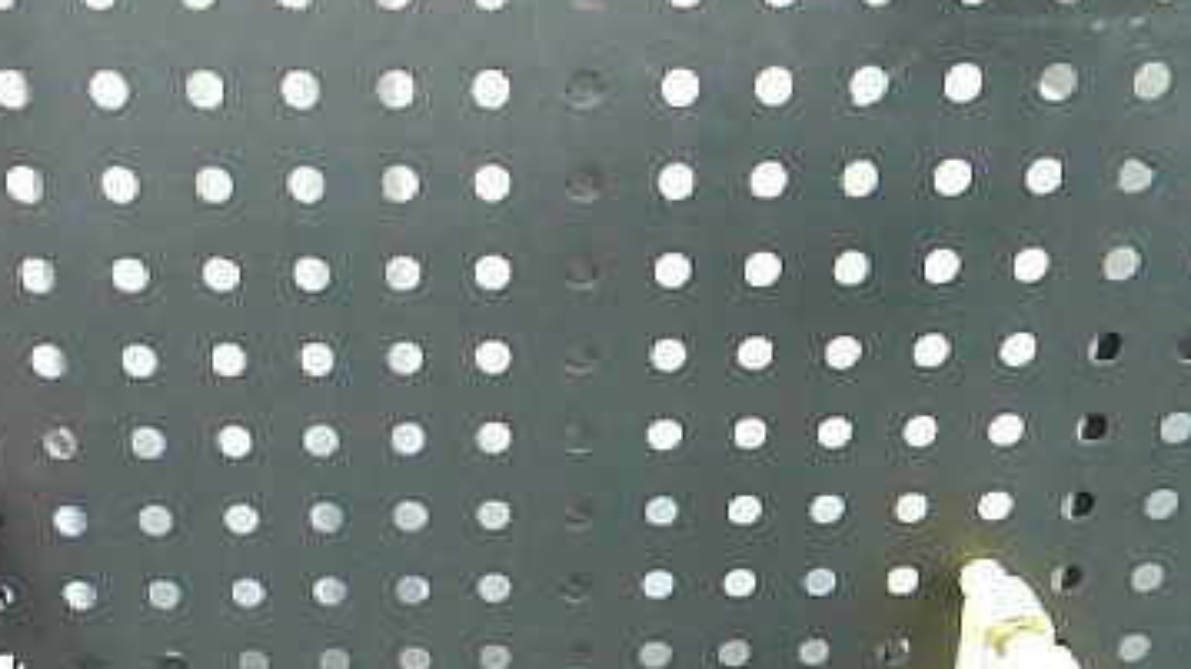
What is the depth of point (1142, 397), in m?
0.303
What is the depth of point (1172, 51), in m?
0.274
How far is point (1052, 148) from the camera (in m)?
0.282
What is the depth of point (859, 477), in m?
0.306
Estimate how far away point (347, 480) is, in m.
0.304
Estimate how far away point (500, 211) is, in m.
0.283
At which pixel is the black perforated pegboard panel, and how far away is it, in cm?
(197, 610), 31.5 cm
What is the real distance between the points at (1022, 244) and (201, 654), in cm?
17.0
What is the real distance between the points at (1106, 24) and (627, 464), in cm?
11.0
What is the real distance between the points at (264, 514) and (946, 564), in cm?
13.0
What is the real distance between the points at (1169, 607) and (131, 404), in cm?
20.5
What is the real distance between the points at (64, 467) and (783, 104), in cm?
14.3
